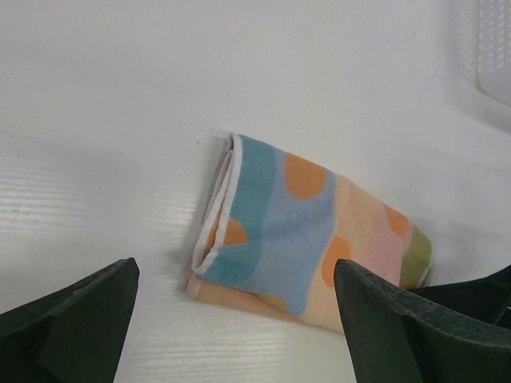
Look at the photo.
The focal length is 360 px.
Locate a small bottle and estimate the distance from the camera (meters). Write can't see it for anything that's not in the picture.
can't see it

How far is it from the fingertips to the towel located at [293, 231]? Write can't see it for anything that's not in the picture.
0.140 m

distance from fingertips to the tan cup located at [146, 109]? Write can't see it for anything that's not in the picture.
can't see it

